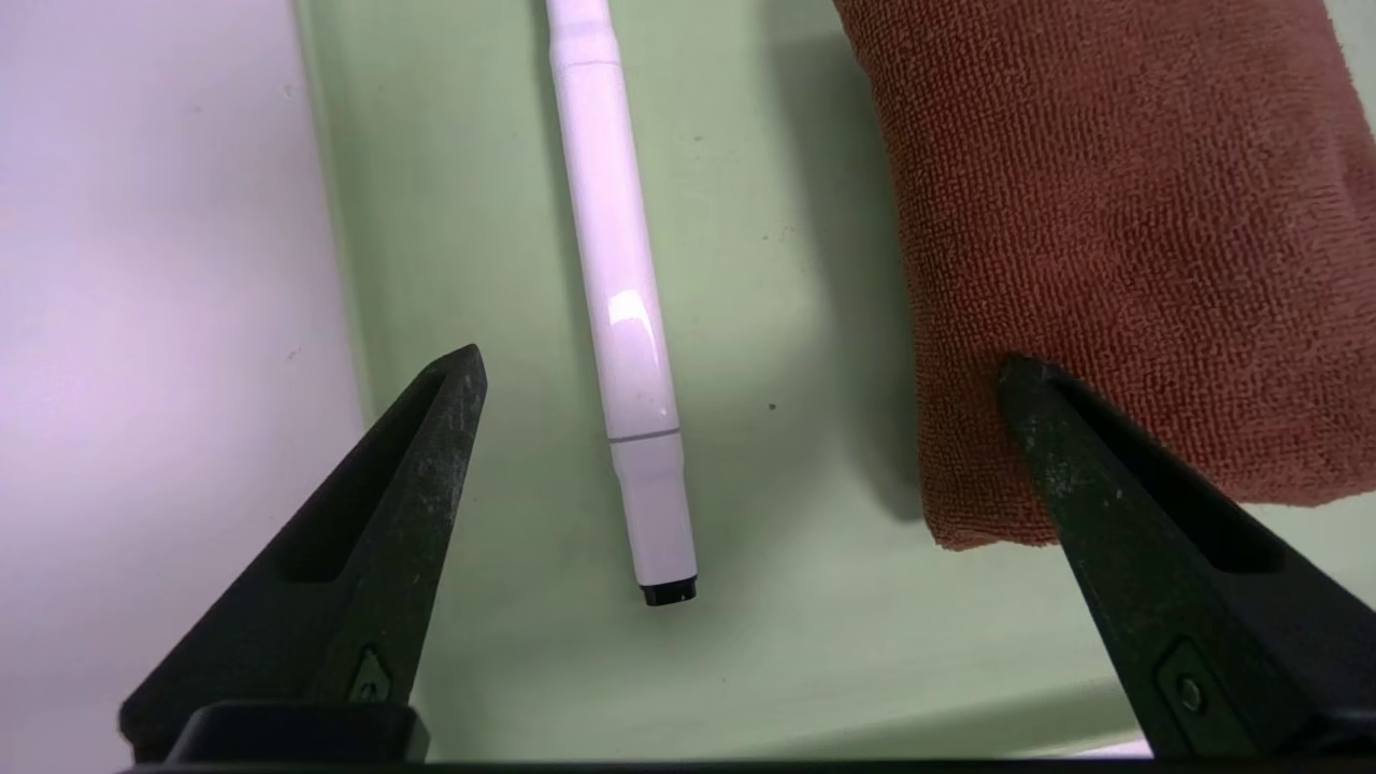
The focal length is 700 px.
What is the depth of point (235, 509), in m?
0.159
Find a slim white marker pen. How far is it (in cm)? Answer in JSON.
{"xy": [638, 406], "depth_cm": 14.5}
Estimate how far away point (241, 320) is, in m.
0.160
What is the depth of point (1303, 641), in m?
0.065
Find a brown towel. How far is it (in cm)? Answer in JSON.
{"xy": [1130, 135], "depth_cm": 11.1}
